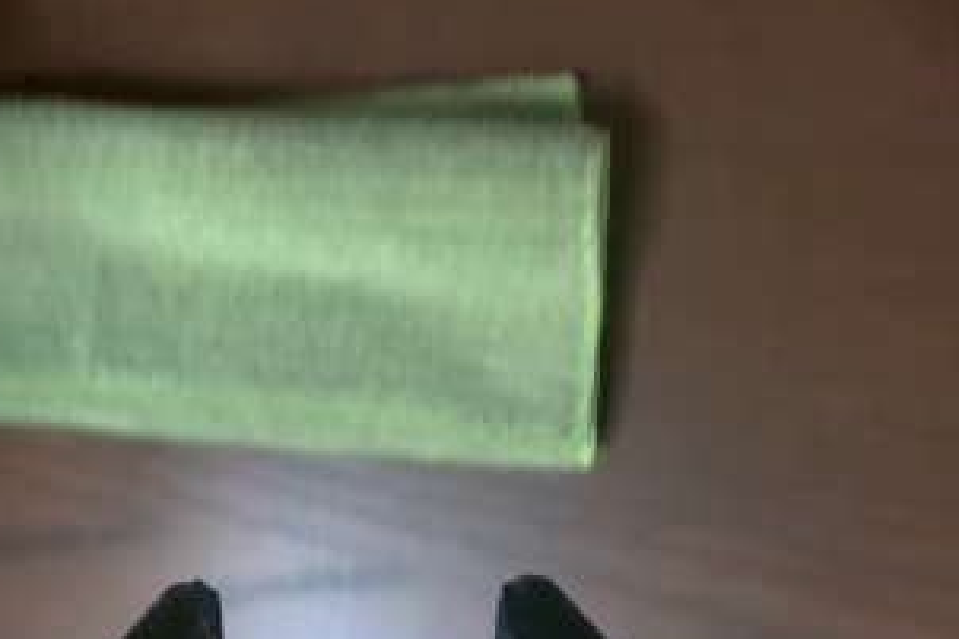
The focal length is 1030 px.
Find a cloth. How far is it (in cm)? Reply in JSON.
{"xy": [287, 278], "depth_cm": 31.0}
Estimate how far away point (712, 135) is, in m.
0.275
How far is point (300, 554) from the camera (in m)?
0.314
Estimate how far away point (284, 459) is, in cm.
31.5
